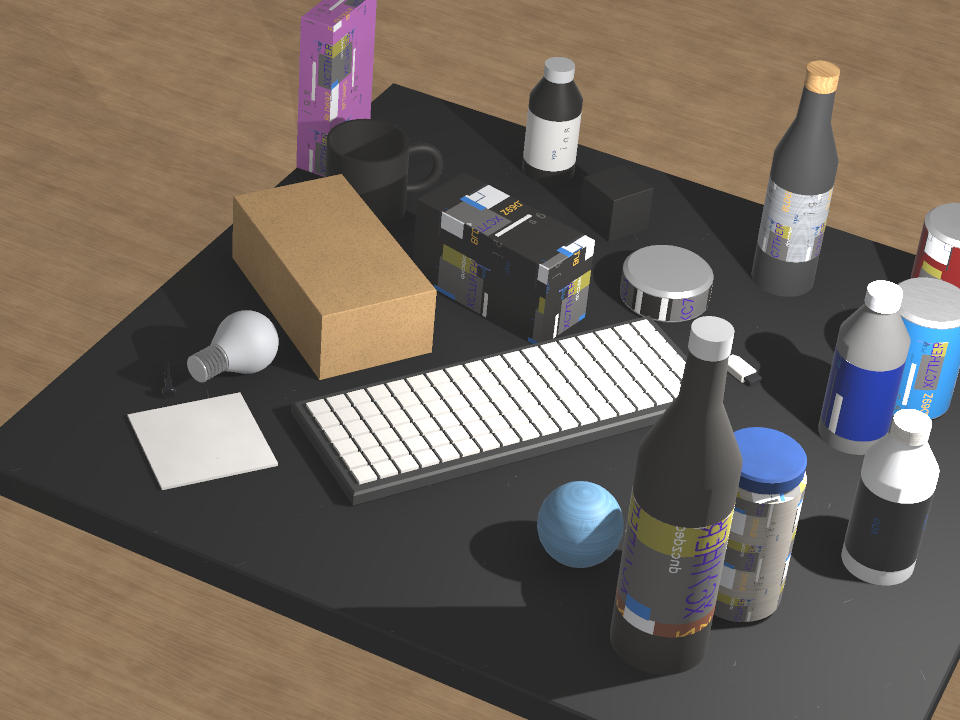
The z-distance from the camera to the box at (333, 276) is 194 cm.
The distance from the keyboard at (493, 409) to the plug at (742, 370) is 24 cm.
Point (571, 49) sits 384 cm from the camera.
